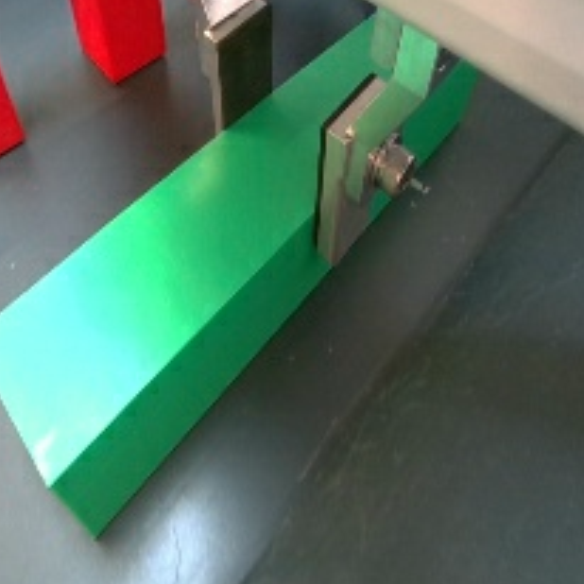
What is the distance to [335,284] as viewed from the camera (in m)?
0.166

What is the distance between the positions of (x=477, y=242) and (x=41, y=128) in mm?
186

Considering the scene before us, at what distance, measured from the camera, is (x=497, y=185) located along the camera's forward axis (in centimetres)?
19.8

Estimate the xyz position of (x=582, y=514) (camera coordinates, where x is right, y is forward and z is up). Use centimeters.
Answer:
(5.5, 8.8, -3.2)

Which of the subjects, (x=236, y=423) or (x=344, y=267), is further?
(x=344, y=267)

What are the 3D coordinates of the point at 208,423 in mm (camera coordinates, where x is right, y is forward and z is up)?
(-26, 138, -31)

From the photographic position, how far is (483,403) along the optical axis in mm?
117

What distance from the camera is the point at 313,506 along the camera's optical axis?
0.120 m

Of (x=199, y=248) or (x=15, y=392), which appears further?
(x=199, y=248)

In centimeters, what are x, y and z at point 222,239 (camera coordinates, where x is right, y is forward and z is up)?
(-2.0, 12.7, 1.1)

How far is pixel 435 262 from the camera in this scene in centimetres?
17.6

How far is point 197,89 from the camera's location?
20.2 cm

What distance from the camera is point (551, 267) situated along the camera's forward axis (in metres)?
0.143

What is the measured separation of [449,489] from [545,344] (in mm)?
43

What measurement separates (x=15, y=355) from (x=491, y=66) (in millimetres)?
117

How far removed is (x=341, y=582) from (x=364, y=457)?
2.8 cm

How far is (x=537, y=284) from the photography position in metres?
0.140

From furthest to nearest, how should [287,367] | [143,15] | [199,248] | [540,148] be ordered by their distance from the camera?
[540,148] > [143,15] > [287,367] > [199,248]

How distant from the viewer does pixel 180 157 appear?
180mm

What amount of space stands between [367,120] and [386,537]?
7.8cm

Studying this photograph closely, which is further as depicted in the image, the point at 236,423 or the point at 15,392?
the point at 236,423

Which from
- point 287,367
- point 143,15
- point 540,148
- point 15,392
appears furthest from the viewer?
point 540,148

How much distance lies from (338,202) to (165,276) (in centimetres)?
5.1
